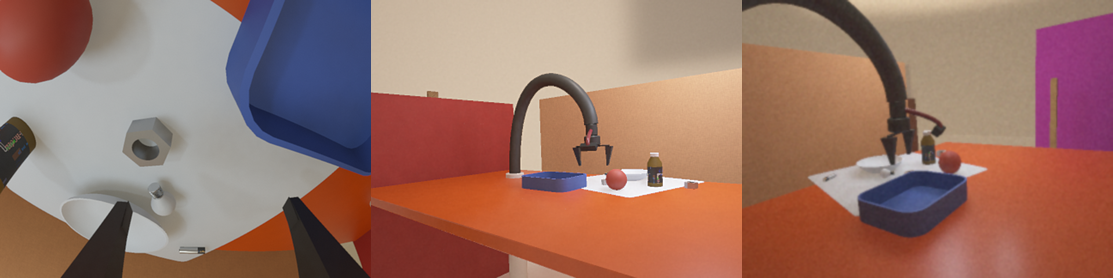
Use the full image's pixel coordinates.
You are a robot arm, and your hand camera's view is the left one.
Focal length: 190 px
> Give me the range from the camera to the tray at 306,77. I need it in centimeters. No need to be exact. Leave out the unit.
13
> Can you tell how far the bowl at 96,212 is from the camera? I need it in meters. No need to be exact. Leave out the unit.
0.26
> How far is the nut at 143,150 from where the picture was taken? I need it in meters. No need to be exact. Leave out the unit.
0.17
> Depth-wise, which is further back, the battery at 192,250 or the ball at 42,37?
battery
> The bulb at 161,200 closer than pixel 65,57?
no
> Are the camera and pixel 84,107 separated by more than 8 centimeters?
yes
